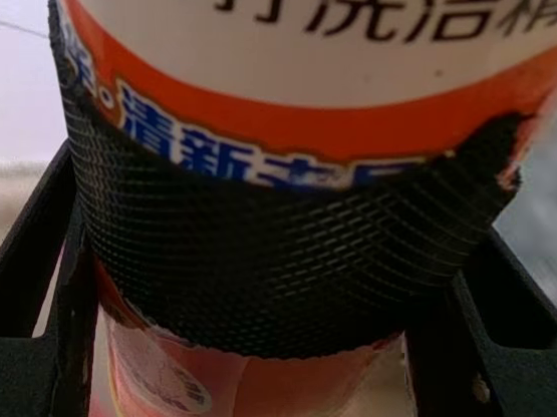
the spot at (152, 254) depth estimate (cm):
8
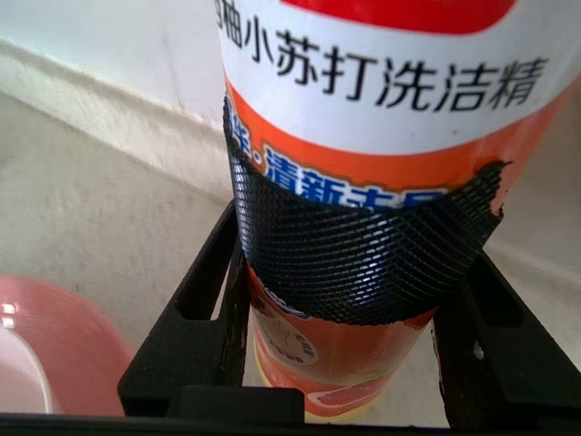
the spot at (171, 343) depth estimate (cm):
8
